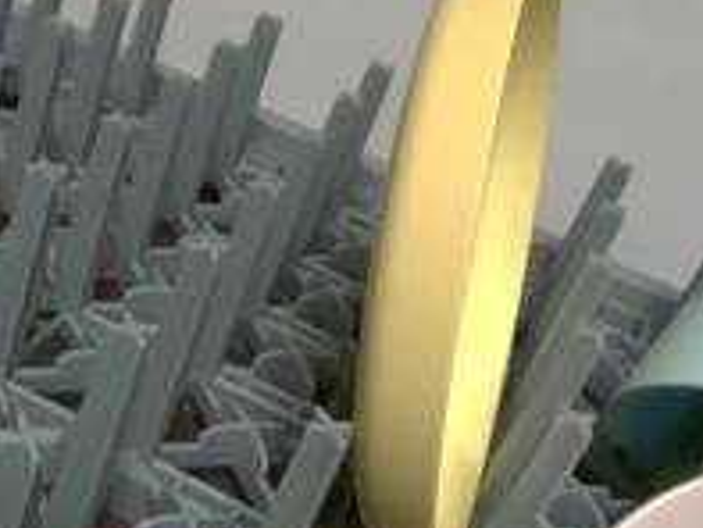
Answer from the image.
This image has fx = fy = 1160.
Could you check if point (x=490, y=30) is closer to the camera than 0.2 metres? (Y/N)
N.
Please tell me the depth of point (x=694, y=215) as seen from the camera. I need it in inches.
23.8 inches.
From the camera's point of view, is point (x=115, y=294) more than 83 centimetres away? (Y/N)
N.
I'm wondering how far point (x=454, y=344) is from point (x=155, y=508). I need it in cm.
12.0 centimetres.
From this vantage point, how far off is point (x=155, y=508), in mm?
333 millimetres.
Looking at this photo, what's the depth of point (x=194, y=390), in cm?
38.6 centimetres.
